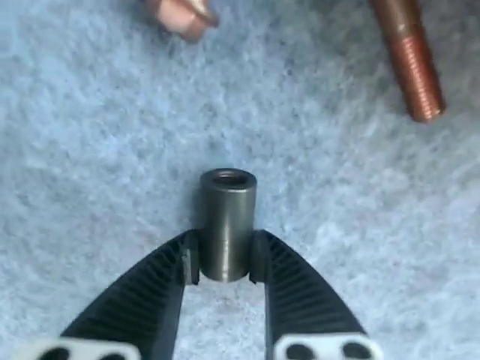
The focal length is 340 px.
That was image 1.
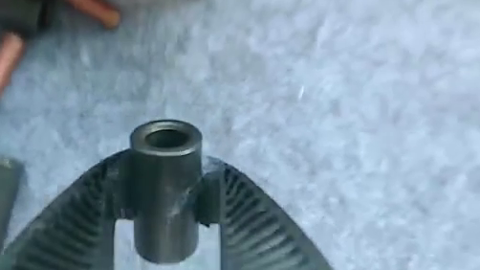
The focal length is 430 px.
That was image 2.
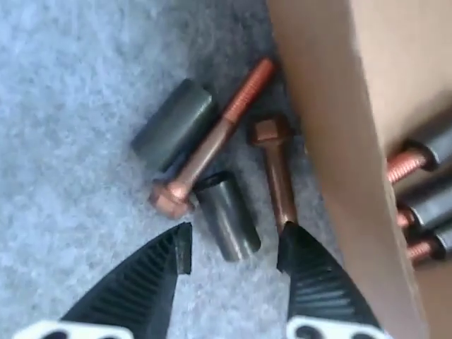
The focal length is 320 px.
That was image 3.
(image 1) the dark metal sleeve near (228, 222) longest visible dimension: 3.7 cm
